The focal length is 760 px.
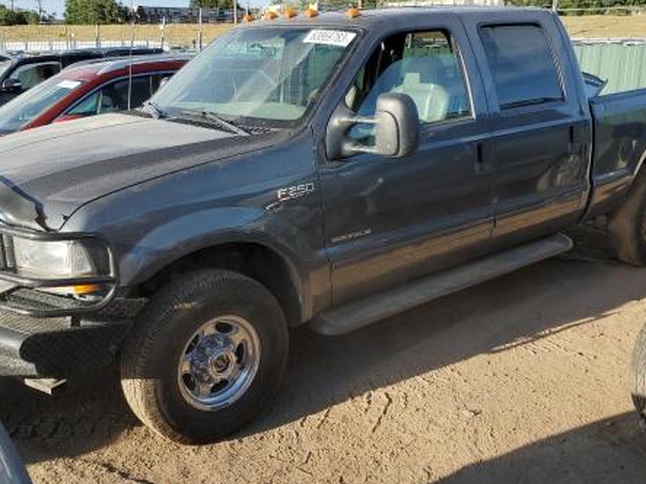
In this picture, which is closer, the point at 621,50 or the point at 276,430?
the point at 276,430

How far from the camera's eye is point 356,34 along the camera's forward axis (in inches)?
164

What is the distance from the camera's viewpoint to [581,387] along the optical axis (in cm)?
431

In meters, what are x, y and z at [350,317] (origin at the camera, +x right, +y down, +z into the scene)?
(0.15, 0.40, 4.08)

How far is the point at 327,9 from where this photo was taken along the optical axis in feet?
16.4

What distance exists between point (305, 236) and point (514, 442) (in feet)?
4.65

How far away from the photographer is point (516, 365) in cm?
456

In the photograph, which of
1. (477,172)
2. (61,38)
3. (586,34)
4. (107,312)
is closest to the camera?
(107,312)

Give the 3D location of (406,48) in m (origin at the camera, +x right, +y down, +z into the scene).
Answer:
(0.48, -1.12, 4.37)

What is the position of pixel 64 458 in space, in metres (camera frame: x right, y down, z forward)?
(-1.22, 1.03, 3.55)

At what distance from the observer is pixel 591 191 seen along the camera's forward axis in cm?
554

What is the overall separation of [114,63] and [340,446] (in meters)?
5.33

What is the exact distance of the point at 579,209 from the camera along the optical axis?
5.52m

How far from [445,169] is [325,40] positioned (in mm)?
1004

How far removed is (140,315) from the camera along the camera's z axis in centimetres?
332

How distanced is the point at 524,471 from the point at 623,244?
3162 millimetres

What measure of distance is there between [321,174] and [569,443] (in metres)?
1.78

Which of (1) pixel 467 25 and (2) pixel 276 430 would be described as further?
(1) pixel 467 25

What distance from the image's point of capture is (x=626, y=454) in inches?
144

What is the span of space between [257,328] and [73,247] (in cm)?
99

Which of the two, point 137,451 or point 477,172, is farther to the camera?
point 477,172

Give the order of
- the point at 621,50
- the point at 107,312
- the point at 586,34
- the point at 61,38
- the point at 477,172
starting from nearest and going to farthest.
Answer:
1. the point at 107,312
2. the point at 477,172
3. the point at 621,50
4. the point at 586,34
5. the point at 61,38

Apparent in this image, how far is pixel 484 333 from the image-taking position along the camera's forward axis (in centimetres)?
499
